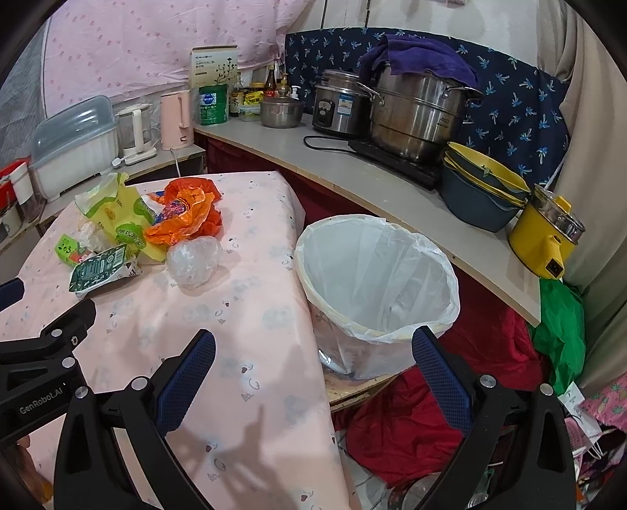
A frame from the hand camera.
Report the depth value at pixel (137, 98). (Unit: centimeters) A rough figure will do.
65 cm
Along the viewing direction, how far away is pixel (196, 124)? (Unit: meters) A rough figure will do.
0.87 m
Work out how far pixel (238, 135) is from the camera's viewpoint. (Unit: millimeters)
723 mm
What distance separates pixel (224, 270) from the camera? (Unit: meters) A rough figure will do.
0.32 m
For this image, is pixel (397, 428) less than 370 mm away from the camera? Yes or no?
no
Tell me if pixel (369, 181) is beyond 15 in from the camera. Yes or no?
yes
